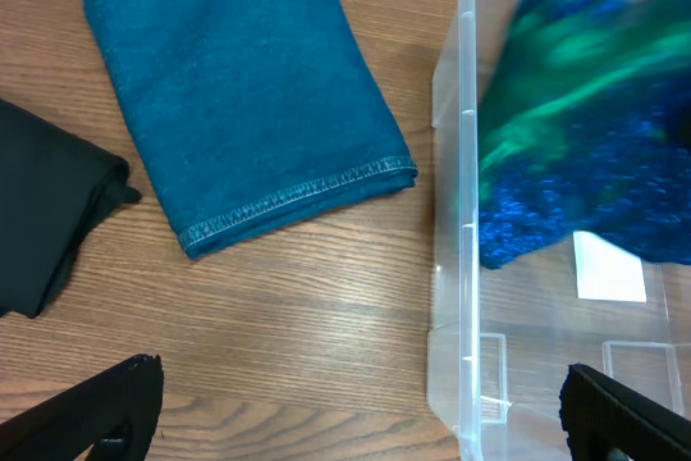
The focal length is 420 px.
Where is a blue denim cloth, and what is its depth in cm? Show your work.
Position in the image: (265, 132)
Endpoints: (131, 136), (359, 52)
Apparent size = √((359 - 131)² + (136 - 52)²) = 243 px
Actual size ≈ 21.0 cm
Distance = focal length · actual size / apparent size = 420 · 21.0 / 243 = 36.3 cm
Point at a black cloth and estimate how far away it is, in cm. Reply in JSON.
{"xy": [39, 186], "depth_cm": 32.0}
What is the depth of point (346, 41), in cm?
38.0
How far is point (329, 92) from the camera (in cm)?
35.9
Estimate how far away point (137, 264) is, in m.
0.356
